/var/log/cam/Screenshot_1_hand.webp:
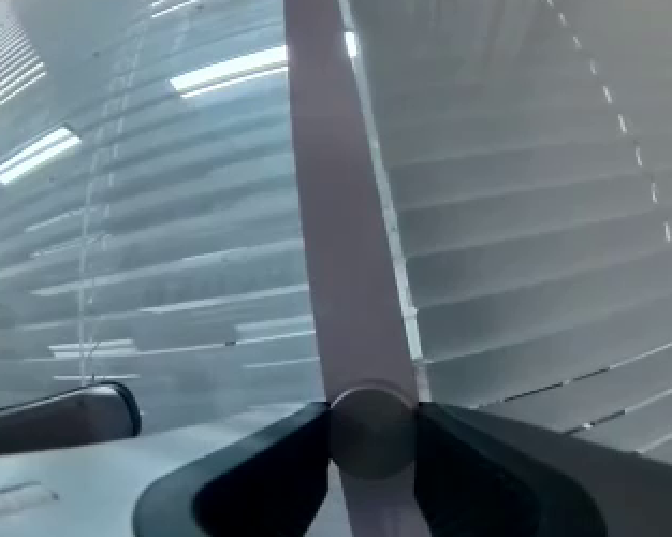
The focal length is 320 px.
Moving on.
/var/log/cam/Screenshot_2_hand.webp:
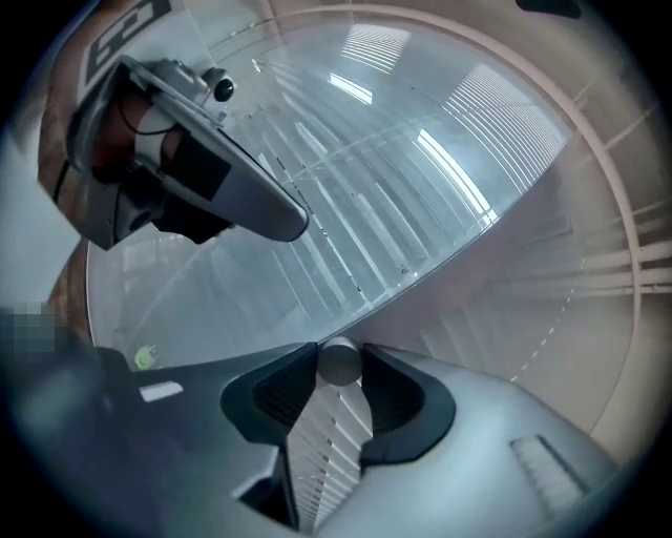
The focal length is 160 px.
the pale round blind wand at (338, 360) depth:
3.8 in
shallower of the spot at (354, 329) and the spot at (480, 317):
The spot at (354, 329)
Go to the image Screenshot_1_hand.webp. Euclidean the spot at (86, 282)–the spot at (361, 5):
11.7 in
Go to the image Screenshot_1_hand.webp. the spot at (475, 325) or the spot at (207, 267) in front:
The spot at (475, 325)
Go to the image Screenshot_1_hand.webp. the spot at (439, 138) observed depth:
7.0 in
